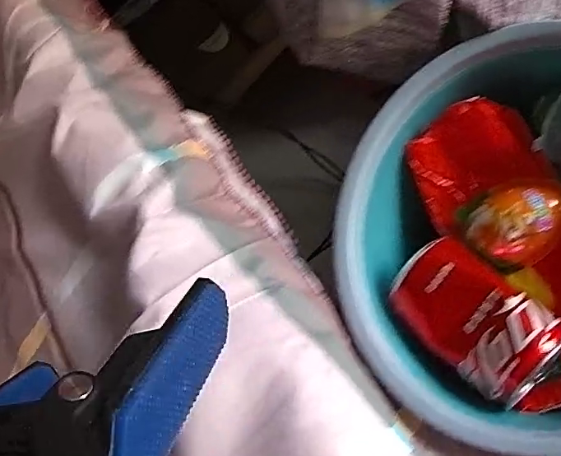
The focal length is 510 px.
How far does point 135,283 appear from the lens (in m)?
0.247

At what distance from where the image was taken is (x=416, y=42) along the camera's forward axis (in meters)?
0.282

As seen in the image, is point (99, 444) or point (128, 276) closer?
point (99, 444)

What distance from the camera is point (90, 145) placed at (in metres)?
0.296

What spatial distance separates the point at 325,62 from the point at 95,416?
0.904ft

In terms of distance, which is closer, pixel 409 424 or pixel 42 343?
pixel 409 424

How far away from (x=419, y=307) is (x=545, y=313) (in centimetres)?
7.0

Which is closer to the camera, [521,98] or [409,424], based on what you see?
[409,424]

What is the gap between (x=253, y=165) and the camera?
0.801 metres

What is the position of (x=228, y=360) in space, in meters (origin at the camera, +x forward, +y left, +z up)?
(0.230, 0.026, -0.062)

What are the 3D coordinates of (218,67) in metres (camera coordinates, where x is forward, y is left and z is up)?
(0.711, 0.097, 0.227)

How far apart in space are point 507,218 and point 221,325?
202mm

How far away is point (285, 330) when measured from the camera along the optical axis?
0.241m

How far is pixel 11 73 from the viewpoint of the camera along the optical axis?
0.385 metres

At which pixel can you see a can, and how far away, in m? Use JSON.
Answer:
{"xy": [479, 318], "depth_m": 0.250}

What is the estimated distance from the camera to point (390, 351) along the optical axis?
0.261 meters

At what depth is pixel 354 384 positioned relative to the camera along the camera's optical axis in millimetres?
231

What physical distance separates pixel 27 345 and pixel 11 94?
0.687 ft
